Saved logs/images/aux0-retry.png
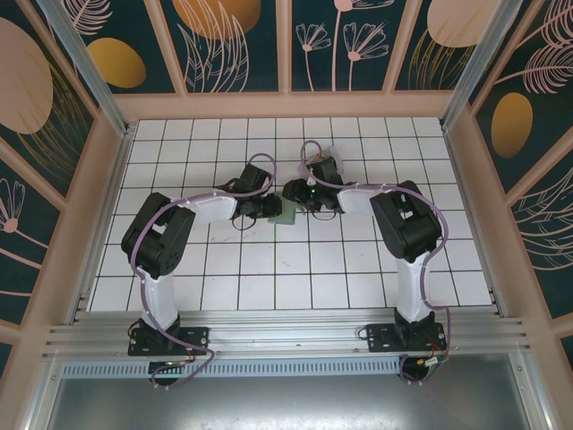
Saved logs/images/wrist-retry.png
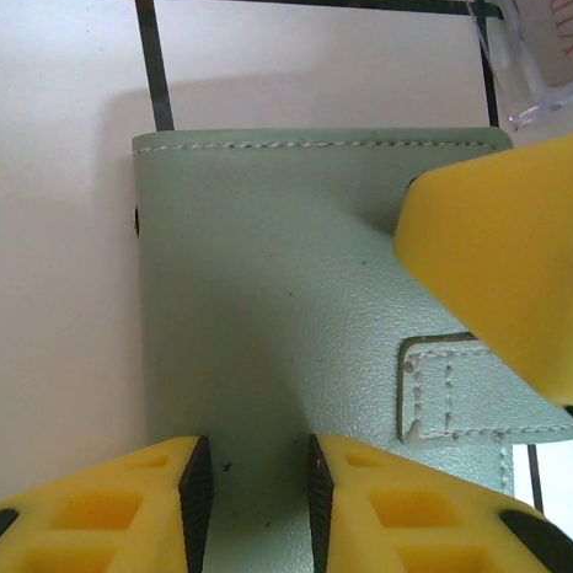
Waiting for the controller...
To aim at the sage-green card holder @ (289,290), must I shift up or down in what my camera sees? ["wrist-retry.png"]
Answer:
up
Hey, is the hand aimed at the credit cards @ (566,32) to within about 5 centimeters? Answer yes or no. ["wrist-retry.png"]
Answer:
No
